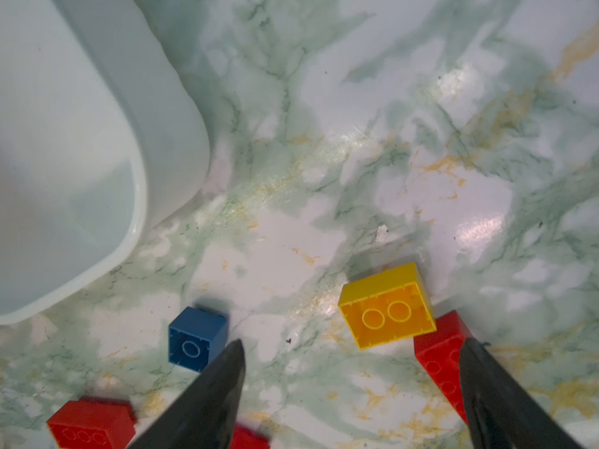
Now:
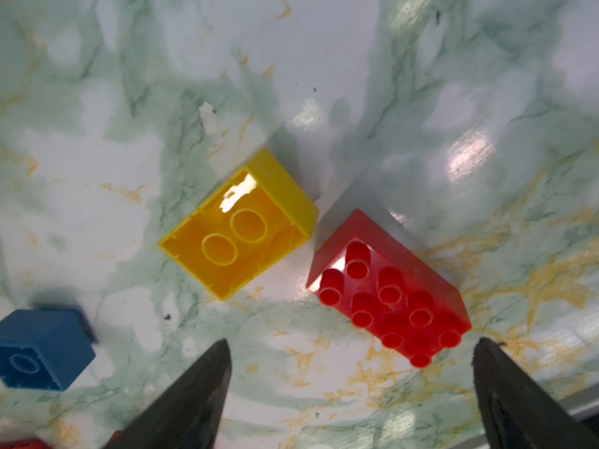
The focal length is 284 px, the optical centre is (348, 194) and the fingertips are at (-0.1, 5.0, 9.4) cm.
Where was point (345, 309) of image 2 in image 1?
[439, 377]
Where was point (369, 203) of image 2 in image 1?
[463, 309]
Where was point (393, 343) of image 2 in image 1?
[459, 409]
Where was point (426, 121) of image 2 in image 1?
[516, 274]
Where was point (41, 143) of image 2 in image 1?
[267, 215]
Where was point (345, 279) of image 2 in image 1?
[446, 359]
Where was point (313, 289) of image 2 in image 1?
[418, 356]
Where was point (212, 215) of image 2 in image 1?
[379, 299]
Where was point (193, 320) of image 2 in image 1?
[306, 348]
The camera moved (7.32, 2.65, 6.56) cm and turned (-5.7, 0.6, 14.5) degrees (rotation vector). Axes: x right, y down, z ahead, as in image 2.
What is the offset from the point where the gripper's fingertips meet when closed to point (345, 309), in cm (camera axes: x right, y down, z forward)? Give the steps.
In image 1: (439, 377)
Lens distortion: small
Without the rotation = (439, 377) rotated by (5.7, -0.6, -14.5) degrees = (468, 313)
Disparity in x = 468 - 345 = 123 px
Pixels from centre = 468 - 348 = 120 px
Depth = (focal length × move right - pixels from centre × move ahead) / disparity = (284 × 7.32 - 120 × 6.56) / 123 = (2078.88 - 787.2) / 123 = 1291.68 / 123 = 10.5 cm
Right of the camera ≈ -0.1 cm
Down from the camera ≈ 4.0 cm
Offset = (right, down, depth) - fingertips = (-0.1, 4.0, 10.5) - (-0.1, 5.0, 9.4) = (0.0, -1.0, 1.1) cm
Between the fingers? maybe
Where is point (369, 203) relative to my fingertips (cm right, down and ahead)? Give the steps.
In image 1: (463, 309)
Lens distortion: small
Without the rotation = (463, 309) rotated by (5.7, -0.6, -14.5) degrees = (477, 247)
Disparity in x = 477 - 369 = 108 px
Pixels from centre = 477 - 348 = 129 px
Depth = (focal length × move right - pixels from centre × move ahead) / disparity = (284 × 7.32 - 129 × 6.56) / 108 = (2078.88 - 846.24) / 108 = 1232.64 / 108 = 11.4 cm
Right of the camera = (x - centre x) × depth / focal length = (369 - 348) × 11.4 / 284 = 0.8 cm
Down from the camera = (y - centre y) × depth / focal length = (203 - 194) × 11.4 / 284 = 0.4 cm
Offset = (right, down, depth) - fingertips = (0.8, 0.4, 11.4) - (-0.1, 5.0, 9.4) = (0.9, -4.6, 2.0) cm
Between the fingers? no
